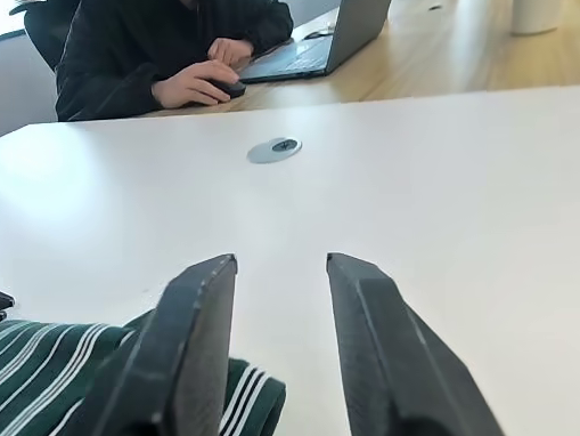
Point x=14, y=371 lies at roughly 164 mm from the camera.
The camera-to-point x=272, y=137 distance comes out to 418 mm.
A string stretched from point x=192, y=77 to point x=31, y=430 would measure 603 mm.
